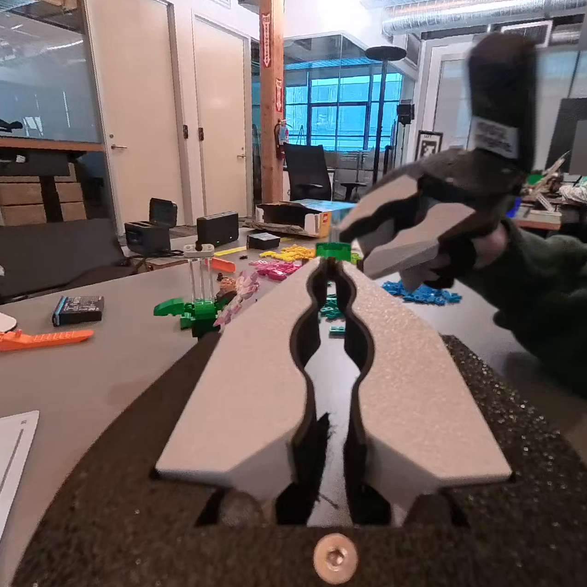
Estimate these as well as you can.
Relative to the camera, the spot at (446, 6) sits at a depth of 458.5 cm.
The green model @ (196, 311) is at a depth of 32.1 cm.
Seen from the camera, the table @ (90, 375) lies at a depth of 30.4 cm.
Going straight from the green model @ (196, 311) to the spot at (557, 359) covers 30.7 cm.
